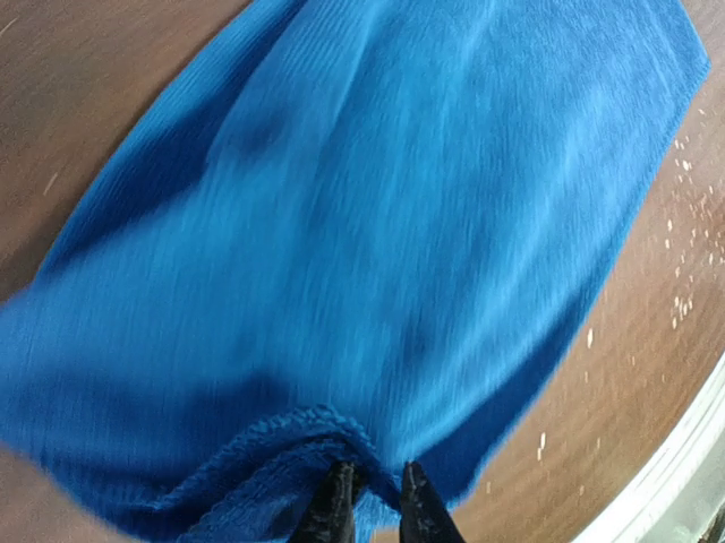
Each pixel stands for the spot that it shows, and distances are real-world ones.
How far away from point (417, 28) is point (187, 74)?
65 millimetres

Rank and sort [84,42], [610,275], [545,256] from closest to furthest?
[84,42] → [545,256] → [610,275]

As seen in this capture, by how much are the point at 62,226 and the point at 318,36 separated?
0.08m

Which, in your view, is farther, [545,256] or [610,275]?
[610,275]

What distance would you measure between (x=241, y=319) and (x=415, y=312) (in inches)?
1.90

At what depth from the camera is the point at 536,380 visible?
134 millimetres

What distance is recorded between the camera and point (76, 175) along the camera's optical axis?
0.250 feet

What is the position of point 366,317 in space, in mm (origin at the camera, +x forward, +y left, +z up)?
(105, 2, -9)

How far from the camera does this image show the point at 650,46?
12.7 cm

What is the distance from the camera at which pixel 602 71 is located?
0.12 metres

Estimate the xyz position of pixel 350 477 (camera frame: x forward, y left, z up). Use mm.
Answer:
(90, 6, -50)

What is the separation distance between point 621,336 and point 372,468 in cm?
13.5

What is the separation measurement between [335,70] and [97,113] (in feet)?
0.21

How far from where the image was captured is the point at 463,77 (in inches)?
4.00

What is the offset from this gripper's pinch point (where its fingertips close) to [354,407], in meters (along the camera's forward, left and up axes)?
(0.014, 0.006, 0.017)

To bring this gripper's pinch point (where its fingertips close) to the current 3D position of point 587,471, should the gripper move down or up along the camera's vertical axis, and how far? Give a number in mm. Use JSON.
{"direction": "down", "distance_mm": 52}

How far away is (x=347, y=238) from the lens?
0.10m

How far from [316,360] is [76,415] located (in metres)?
0.07

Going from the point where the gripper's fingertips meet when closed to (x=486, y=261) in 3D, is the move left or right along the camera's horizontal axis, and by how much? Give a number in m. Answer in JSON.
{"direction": "right", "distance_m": 0.034}

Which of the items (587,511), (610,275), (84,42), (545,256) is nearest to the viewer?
(84,42)

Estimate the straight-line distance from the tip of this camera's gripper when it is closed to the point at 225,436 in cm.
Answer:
4.3

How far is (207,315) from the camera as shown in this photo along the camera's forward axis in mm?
91

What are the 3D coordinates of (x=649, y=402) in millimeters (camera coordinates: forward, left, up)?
(184, -171, -73)

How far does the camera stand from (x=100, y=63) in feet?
0.24

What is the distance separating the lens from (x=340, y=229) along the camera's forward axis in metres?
0.10

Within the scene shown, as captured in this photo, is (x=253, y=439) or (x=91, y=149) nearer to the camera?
(x=91, y=149)

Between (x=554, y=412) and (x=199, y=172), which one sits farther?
(x=554, y=412)
